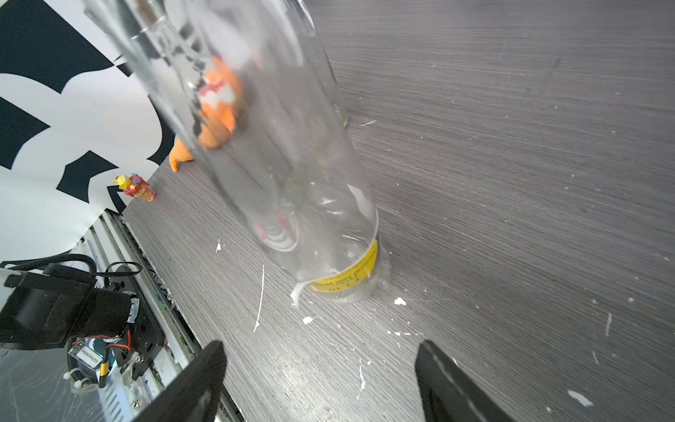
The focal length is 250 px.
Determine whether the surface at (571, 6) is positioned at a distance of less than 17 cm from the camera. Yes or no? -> No
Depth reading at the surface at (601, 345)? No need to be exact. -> 19 cm
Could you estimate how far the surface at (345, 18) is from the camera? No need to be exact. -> 52 cm
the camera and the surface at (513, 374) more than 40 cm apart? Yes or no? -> No
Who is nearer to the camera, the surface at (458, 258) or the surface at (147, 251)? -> The surface at (458, 258)
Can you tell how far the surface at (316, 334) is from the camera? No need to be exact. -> 27 cm
